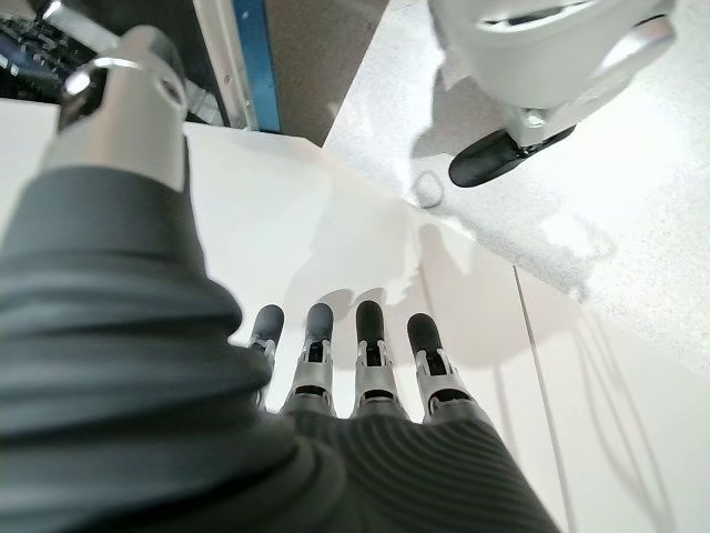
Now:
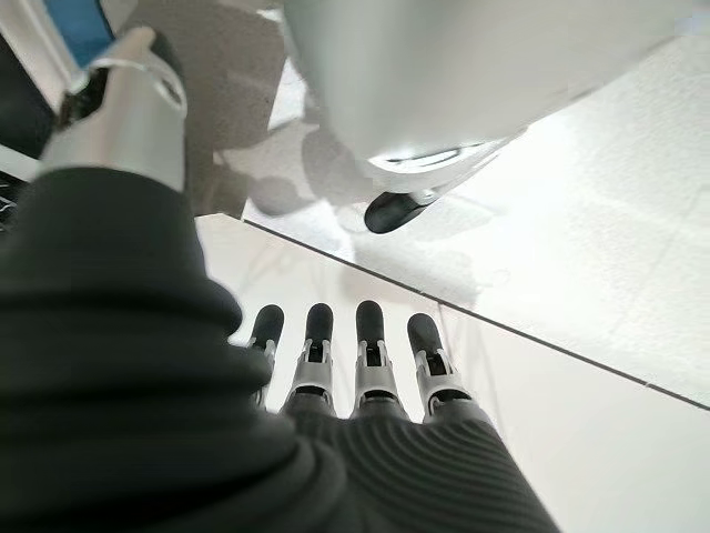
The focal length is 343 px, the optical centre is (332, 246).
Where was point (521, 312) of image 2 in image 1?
[608, 296]
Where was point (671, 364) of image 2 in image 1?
out of view
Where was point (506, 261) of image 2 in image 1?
[604, 237]
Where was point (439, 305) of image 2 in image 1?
[515, 266]
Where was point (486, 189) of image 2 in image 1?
[599, 151]
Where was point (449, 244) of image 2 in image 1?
[539, 209]
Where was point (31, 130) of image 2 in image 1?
[157, 14]
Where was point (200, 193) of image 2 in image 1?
[286, 121]
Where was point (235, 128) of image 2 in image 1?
[331, 55]
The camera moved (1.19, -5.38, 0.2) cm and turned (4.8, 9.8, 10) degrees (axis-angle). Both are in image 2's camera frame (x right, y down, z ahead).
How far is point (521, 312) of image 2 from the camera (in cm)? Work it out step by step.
Same point in image 1: (608, 296)
Lens distortion: too large to triangulate
Depth: about 60.4 cm
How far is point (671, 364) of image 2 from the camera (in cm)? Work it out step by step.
Same point in image 1: out of view, so can't triangulate
Depth: about 58.9 cm
